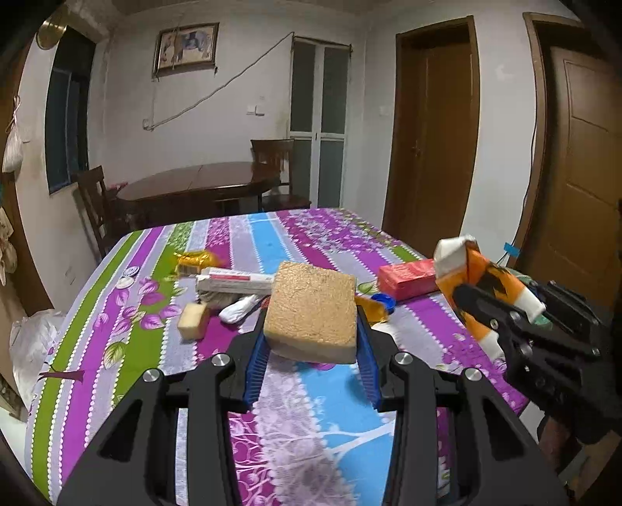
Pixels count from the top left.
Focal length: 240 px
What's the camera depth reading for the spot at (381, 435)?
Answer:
about 0.174 m
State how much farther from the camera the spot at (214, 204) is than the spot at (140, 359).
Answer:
about 0.849 m
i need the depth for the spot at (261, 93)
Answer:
about 1.821 m
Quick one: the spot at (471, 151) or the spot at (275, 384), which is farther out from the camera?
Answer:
the spot at (471, 151)
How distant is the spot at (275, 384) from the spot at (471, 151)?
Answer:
about 1.699 m
